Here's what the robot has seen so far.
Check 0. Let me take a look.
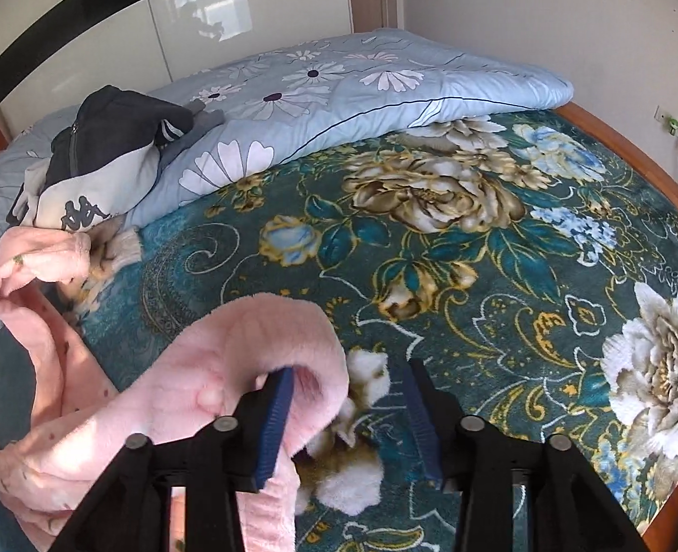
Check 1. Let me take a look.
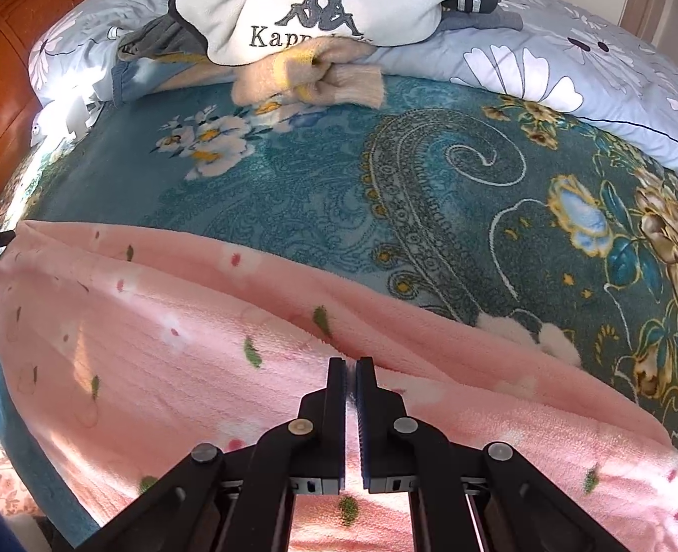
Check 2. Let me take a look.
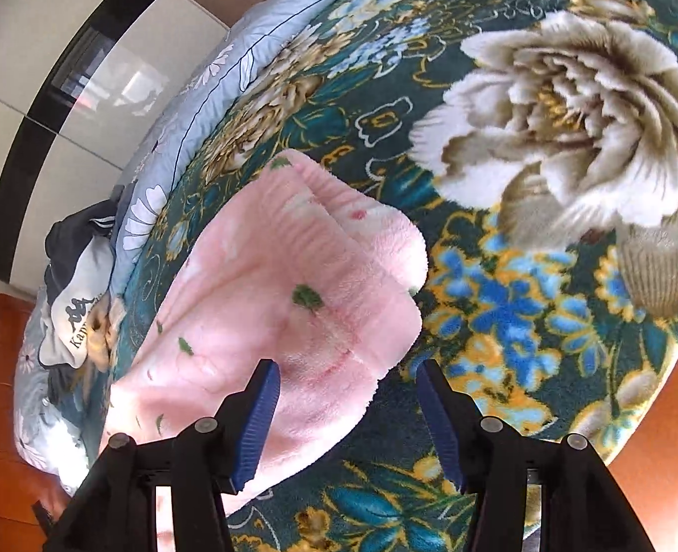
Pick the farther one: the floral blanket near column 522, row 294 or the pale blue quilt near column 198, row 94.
The pale blue quilt
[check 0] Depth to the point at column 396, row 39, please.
About 811 mm
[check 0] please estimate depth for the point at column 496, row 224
About 321 mm
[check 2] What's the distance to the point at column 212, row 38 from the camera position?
About 1296 mm
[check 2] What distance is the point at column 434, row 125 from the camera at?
About 187 mm
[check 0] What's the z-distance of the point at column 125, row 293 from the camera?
About 337 mm
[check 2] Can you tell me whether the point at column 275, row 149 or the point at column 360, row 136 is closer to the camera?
The point at column 360, row 136
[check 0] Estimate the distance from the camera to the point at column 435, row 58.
About 671 mm
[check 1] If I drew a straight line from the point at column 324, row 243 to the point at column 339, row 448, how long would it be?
About 163 mm
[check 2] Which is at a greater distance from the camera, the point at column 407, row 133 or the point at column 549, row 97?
The point at column 407, row 133
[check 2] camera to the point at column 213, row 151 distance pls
About 452 mm
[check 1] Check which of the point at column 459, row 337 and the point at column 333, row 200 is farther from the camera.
The point at column 333, row 200
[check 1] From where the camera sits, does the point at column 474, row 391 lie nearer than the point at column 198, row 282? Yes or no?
Yes
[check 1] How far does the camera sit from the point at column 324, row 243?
About 220 mm
